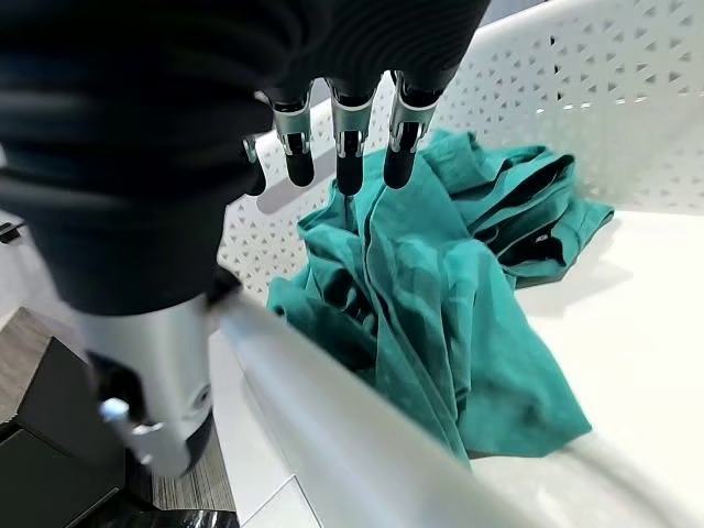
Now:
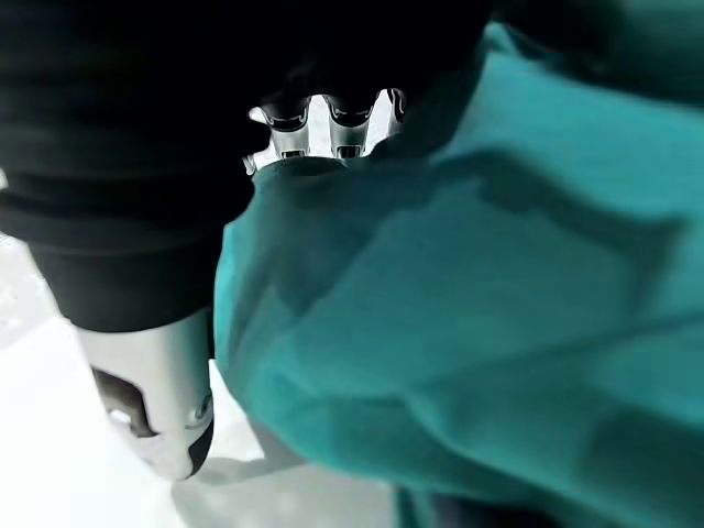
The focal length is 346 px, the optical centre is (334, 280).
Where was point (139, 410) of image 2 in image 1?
on the gripper
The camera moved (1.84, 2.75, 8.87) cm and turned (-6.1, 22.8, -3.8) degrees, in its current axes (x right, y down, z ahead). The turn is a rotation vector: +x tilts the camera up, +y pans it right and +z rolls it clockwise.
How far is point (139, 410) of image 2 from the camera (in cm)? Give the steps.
Match in image 1: it moves with the camera, so can't triangulate
Estimated depth ≈ 7.5 cm
